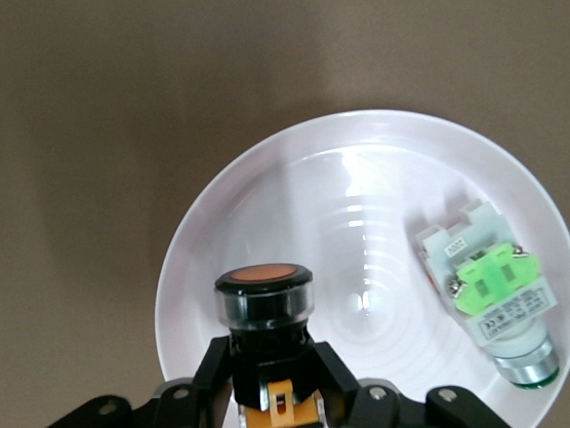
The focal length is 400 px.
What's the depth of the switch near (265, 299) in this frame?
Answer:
Its depth is about 5.1 in.
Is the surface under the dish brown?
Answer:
Yes, it's brown.
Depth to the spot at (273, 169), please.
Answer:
Close to 6.6 in.
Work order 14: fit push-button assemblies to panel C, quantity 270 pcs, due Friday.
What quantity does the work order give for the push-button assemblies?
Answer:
270 pcs
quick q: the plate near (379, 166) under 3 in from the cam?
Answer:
No.
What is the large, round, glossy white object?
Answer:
A plate or shallow dish.
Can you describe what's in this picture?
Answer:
A shiny, round white dish sits on a plain brown surface, with a grey and white electrical part that has a bright green block lying in it. In front, black gripper fingers are at a second part with an orange top and an orange block below. Light reflects off the middle of the dish.
